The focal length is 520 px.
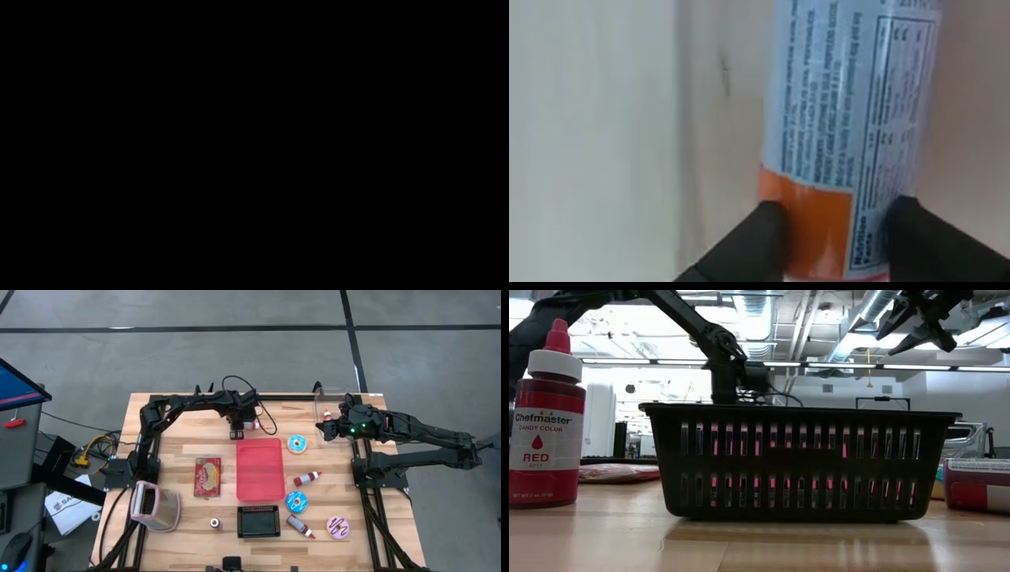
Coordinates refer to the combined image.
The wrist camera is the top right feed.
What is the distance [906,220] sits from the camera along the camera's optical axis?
0.092 metres

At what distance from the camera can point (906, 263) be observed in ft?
0.288

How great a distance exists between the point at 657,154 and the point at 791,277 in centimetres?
5.4

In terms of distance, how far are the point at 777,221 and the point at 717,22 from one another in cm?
5.4

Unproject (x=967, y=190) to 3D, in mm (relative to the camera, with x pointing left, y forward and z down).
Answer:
(-49, 120, 12)

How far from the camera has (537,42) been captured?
135mm

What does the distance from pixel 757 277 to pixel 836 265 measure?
0.028m

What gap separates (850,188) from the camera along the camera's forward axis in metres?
0.092

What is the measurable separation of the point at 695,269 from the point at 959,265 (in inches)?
1.49

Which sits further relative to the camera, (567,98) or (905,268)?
(567,98)

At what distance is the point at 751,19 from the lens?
0.122m

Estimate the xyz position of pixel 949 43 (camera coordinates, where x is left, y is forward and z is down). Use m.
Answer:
(-0.043, 0.113, -0.022)

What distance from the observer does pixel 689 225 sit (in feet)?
0.455

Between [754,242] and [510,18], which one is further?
[510,18]

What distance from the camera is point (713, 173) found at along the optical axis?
0.438 ft

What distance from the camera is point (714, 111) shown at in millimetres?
130
